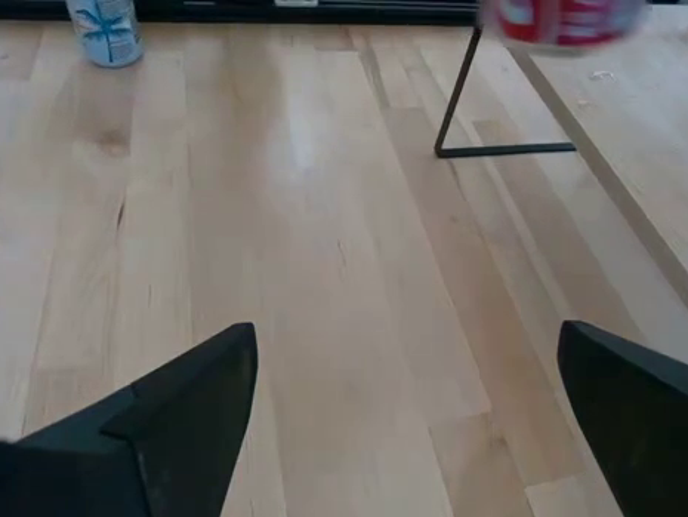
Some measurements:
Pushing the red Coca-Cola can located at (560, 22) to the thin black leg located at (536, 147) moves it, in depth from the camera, farther
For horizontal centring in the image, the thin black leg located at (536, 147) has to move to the left.
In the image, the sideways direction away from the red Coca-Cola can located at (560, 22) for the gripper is left.
